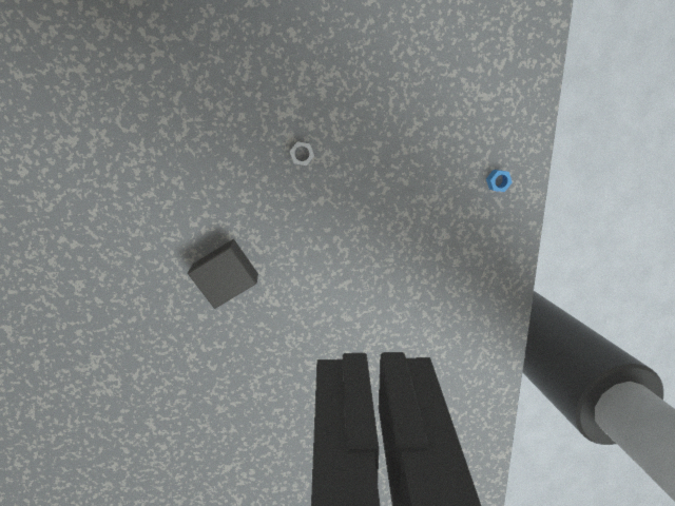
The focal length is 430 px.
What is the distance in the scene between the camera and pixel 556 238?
1.12m

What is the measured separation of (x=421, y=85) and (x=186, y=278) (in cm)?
23.3

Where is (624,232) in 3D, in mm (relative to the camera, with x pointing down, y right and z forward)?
(-54, 750, 1135)

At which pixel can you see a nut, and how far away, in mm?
(309, 156), 320 mm

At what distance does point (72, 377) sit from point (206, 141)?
0.733 feet

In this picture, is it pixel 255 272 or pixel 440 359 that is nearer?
pixel 255 272

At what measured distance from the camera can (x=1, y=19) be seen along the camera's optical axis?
0.919 feet

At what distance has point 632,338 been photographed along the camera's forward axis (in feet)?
4.05

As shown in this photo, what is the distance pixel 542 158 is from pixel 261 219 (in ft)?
0.76

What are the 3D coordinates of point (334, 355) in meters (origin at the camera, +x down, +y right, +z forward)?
(0.090, -0.002, 0.380)

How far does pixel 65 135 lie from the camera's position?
30.4cm

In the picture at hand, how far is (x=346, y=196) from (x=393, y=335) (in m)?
0.13

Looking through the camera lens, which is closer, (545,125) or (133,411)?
(545,125)

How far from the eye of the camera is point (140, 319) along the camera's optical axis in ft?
1.15

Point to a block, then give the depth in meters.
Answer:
(224,274), 0.321 meters

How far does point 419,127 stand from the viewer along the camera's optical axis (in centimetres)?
33.2

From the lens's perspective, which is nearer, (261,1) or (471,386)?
(261,1)

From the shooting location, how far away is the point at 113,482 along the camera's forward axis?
389 millimetres

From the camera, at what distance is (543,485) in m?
1.36
